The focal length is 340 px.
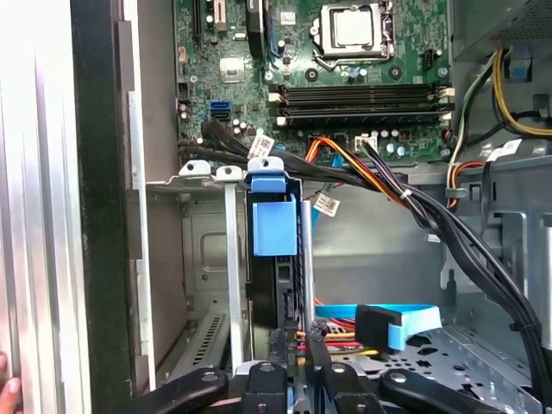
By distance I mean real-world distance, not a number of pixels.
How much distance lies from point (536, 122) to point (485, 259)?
17.8cm

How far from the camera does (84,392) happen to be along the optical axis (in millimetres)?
323

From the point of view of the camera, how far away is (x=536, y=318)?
195 mm

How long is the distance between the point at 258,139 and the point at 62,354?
0.282 meters

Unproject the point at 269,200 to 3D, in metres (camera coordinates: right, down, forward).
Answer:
(-0.003, -0.005, 0.169)

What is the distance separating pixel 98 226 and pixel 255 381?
0.313ft

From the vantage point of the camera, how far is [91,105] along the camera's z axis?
0.482 feet

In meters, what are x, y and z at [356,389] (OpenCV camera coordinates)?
(0.024, 0.053, 0.101)

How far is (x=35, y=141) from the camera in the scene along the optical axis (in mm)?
317

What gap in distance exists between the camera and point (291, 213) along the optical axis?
0.167 metres

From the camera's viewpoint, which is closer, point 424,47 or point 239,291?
point 239,291

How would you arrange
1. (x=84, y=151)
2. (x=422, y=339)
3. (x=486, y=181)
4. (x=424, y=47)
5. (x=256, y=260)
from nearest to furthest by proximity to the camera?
(x=84, y=151) < (x=256, y=260) < (x=486, y=181) < (x=422, y=339) < (x=424, y=47)

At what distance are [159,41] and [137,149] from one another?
14.6cm

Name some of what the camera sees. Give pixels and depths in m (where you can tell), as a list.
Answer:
- disk [273, 298]: 0.173 m
- flat blue cable [406, 319]

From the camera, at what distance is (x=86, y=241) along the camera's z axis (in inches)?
5.83

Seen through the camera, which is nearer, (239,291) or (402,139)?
(239,291)

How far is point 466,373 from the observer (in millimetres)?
224

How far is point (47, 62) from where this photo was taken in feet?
1.036
